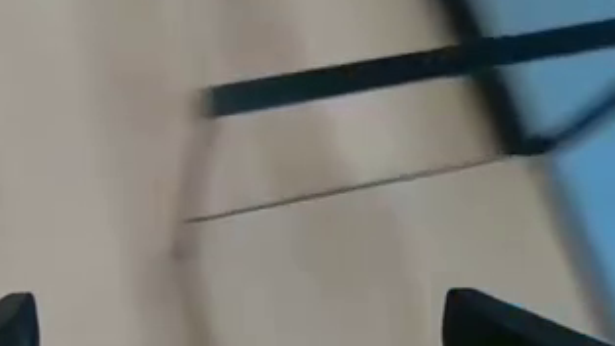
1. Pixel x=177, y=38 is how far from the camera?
42.0 cm
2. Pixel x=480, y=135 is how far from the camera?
44.5 cm
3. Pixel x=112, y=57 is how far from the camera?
40.3 cm
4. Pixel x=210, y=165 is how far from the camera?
39.2 cm
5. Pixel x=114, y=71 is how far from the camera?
40.0 cm
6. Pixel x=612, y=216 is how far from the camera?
130.9 cm
